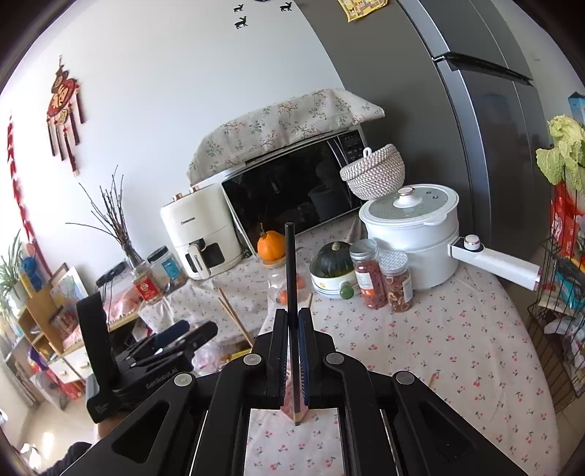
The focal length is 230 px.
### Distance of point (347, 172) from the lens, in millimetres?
506 mm

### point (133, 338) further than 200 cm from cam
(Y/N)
N

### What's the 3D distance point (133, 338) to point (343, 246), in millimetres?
1039 mm

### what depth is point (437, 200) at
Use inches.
15.5 in

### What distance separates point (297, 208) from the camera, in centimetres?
66.9 cm

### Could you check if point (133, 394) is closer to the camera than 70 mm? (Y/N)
N

